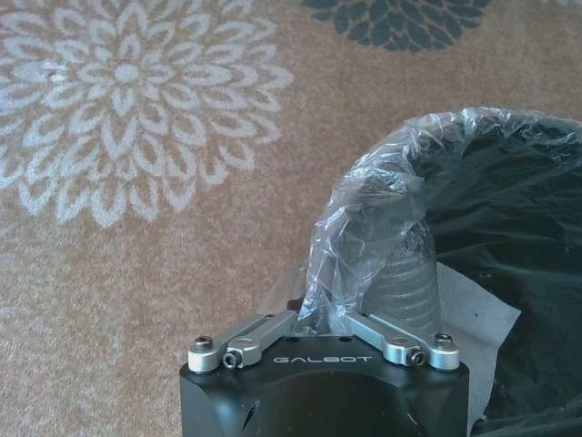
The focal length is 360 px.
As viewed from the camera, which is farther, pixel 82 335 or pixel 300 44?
pixel 300 44

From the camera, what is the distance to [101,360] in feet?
1.203

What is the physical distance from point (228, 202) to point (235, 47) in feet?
0.803

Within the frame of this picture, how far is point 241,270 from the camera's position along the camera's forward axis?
0.414 metres

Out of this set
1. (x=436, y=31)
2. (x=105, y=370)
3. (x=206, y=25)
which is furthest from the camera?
(x=436, y=31)

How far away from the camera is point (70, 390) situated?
35.5 centimetres

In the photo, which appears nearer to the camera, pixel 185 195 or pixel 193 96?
pixel 185 195

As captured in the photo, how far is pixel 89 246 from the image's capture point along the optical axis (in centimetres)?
40.4

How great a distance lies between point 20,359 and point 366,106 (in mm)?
513

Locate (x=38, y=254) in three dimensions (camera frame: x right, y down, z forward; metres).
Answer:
(-0.282, 0.035, 0.394)

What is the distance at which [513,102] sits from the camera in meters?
0.546

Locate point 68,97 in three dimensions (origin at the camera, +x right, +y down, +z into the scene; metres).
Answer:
(-0.292, -0.164, 0.463)

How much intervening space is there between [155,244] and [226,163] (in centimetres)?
13.3

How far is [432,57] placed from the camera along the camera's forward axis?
1.829 feet

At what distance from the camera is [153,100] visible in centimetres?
47.6

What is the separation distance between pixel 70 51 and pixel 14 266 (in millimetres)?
299

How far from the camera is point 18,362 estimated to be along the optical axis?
1.173 feet

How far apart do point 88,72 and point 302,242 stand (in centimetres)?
36.8

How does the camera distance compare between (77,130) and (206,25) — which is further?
(206,25)

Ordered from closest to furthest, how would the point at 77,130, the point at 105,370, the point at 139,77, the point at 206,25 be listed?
the point at 105,370 < the point at 77,130 < the point at 139,77 < the point at 206,25

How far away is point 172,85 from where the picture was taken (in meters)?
0.487

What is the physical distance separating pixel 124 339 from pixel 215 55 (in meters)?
0.395

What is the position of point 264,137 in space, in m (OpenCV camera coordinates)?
(-0.037, -0.113, 0.476)
